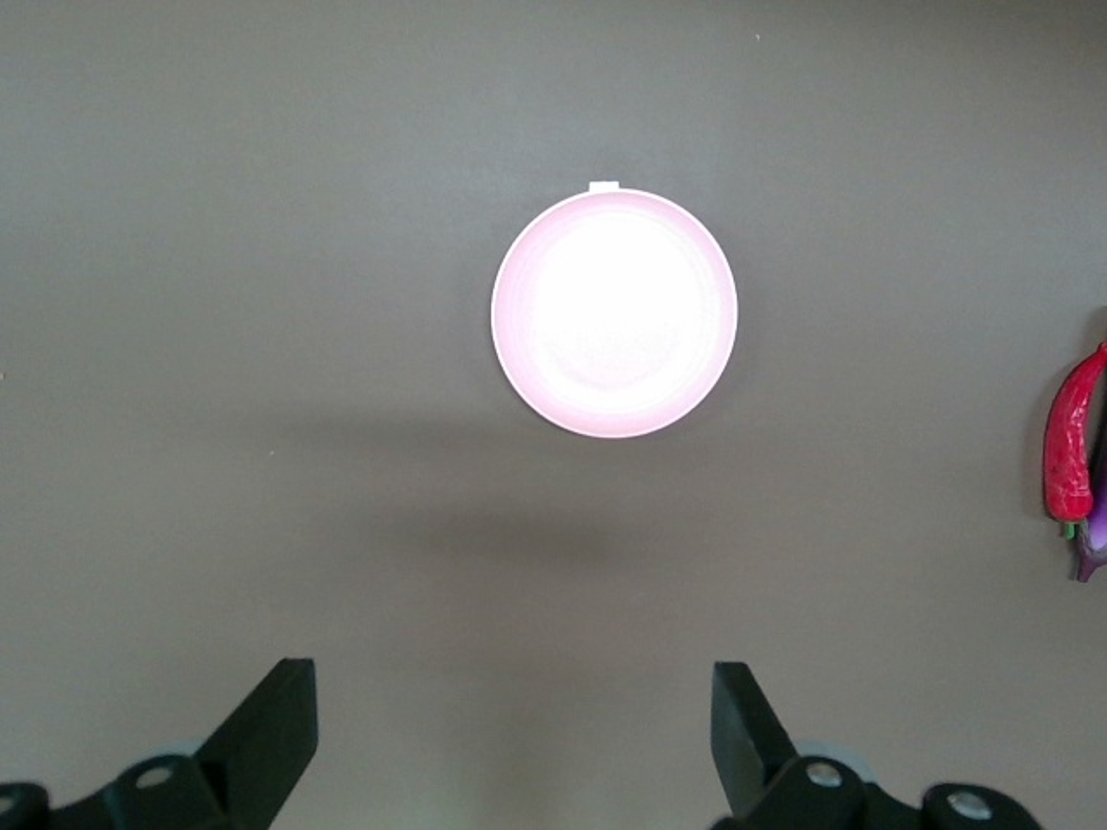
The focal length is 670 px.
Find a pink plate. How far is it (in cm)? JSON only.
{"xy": [613, 298], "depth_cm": 55.1}
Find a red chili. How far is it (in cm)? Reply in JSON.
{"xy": [1066, 457], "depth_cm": 58.7}
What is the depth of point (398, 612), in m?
0.60
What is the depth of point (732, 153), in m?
0.54
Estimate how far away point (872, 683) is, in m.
0.64
